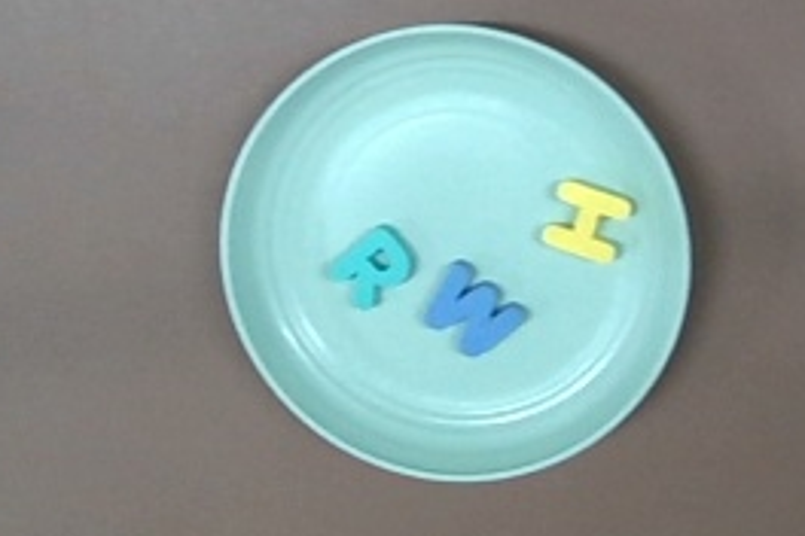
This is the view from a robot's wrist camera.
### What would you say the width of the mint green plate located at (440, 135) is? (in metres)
0.199

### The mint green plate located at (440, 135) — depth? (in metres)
0.512

